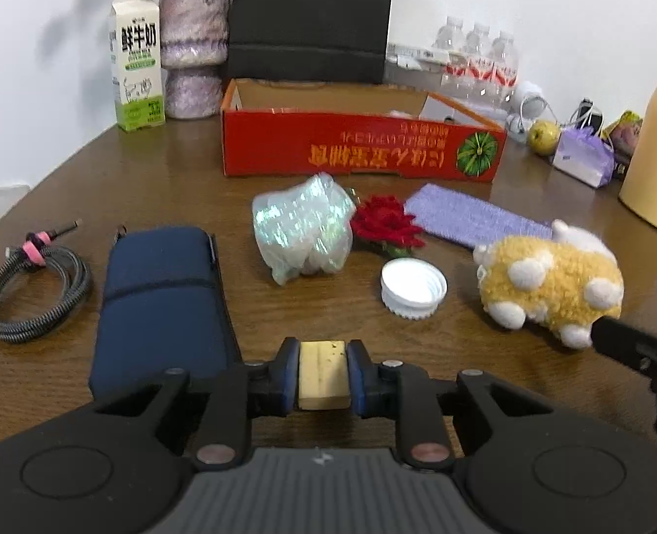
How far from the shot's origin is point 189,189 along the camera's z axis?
33.8 cm

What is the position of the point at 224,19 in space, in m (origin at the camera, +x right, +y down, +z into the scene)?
(-0.170, -0.405, 0.482)

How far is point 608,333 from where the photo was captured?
13.4 cm

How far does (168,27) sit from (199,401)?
59.4 cm

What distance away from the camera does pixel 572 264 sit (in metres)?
0.185

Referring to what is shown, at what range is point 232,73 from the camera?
20.49 inches

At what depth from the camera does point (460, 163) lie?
40.0 centimetres

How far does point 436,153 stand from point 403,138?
47 mm

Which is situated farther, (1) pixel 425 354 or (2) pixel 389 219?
(2) pixel 389 219

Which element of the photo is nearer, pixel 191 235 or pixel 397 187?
pixel 191 235

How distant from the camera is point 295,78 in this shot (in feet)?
1.770

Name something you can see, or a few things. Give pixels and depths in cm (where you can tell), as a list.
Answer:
- brown wooden table [169, 175]: 36.5 cm
- coiled cable [34, 288]
- dark blue pouch [161, 302]: 17.0 cm
- small yellow block [323, 374]: 12.4 cm

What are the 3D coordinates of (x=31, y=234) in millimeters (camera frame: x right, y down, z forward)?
(-246, -25, 229)

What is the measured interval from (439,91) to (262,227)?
0.531 metres

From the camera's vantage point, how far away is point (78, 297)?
0.617ft

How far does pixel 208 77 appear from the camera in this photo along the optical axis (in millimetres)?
532

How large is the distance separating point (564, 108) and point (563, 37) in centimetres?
18.0

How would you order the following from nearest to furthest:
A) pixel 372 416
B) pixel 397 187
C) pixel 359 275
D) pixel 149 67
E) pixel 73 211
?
pixel 372 416, pixel 359 275, pixel 73 211, pixel 397 187, pixel 149 67
